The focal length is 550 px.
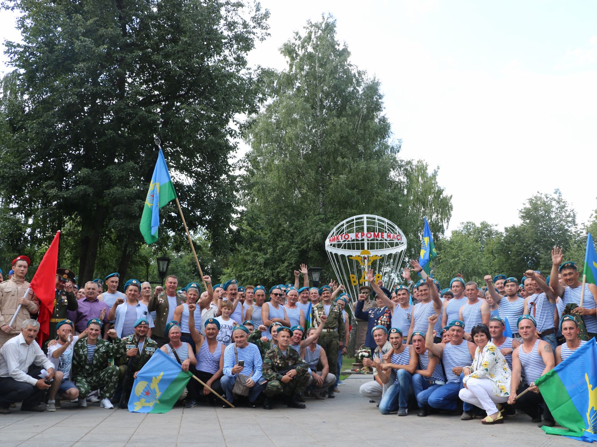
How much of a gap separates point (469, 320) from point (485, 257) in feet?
187

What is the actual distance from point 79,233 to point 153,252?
10.9 ft

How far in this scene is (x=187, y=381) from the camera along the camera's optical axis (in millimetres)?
8362

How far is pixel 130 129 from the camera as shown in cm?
2143

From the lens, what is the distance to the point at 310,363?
9843mm

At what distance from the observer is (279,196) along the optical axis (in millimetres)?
33658

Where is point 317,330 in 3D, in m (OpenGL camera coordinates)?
(0.32, -1.85, -9.54)

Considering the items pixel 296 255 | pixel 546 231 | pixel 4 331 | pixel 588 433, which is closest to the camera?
pixel 588 433

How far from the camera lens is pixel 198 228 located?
23538 millimetres

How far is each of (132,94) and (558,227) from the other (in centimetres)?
4218

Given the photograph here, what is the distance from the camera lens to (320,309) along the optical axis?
10.6m

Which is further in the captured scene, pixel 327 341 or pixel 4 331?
pixel 327 341

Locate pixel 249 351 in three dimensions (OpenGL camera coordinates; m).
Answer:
(-0.78, -2.03, -8.77)

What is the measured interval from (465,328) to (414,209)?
34.0 m

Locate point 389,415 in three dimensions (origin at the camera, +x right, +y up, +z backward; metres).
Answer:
(1.35, -2.86, -8.26)

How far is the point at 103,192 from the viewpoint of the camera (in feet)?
66.7

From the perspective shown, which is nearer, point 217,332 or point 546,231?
point 217,332

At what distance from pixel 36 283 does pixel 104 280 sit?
2707cm

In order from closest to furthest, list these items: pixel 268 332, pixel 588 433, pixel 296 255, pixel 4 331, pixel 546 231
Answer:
pixel 588 433 → pixel 4 331 → pixel 268 332 → pixel 296 255 → pixel 546 231

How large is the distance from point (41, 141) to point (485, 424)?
59.9 feet

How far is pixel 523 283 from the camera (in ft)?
33.2

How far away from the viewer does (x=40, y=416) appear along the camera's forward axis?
293 inches

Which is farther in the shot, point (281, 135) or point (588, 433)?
point (281, 135)
